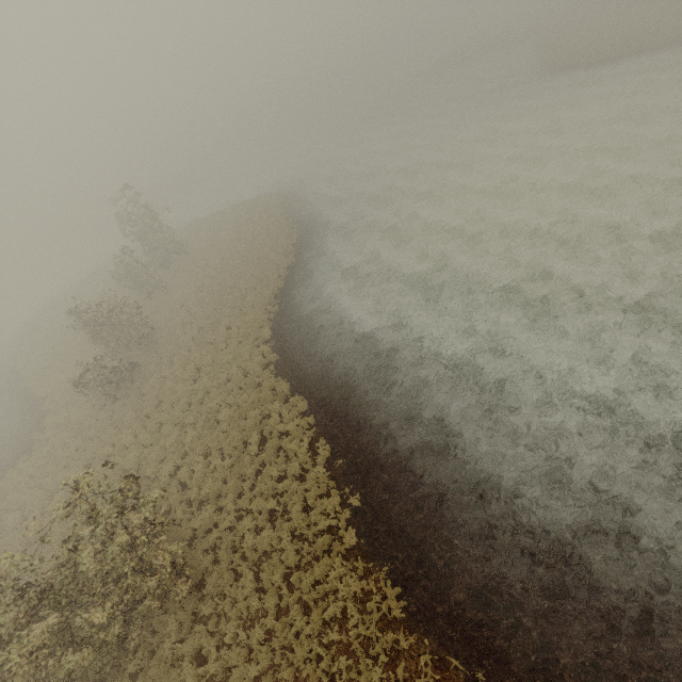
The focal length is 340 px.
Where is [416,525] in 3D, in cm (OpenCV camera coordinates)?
(233, 574, 1059)

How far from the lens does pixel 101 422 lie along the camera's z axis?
19.6 meters

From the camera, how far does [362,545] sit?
1070 cm

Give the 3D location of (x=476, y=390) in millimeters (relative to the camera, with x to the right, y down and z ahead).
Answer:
(5292, 1930, 13281)

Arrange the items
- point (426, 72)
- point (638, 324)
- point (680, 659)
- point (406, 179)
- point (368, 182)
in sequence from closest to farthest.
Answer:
point (680, 659), point (638, 324), point (406, 179), point (368, 182), point (426, 72)

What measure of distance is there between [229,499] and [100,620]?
17.7 ft

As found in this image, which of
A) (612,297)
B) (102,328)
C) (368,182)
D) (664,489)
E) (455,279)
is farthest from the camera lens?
(368,182)

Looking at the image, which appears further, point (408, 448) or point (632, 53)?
point (632, 53)

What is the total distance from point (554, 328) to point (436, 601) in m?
11.0

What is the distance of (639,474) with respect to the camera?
9633 mm

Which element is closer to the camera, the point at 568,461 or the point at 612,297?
the point at 568,461

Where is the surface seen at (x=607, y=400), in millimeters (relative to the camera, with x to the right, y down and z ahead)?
(8923, 1977, 11398)

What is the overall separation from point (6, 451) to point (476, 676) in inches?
1113

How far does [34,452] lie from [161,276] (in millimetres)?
18376

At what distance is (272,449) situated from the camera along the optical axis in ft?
46.8

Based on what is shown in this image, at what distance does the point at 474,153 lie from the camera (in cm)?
2995

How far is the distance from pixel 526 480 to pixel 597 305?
28.1 feet

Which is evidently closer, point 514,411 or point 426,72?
point 514,411

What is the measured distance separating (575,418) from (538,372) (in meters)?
2.17

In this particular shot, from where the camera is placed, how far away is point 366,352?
16.8m

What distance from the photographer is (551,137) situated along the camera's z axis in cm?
2709

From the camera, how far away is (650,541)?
8.56 m
